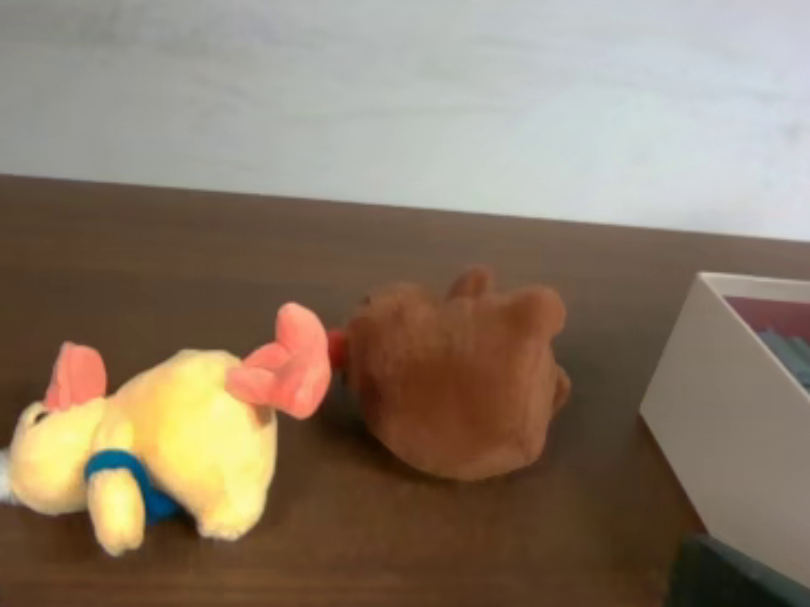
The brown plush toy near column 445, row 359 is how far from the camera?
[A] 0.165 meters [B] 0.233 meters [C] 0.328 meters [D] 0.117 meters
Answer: C
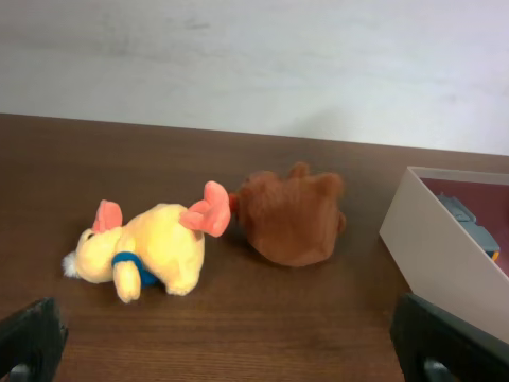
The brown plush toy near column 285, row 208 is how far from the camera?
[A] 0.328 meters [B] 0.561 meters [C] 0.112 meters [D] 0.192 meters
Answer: A
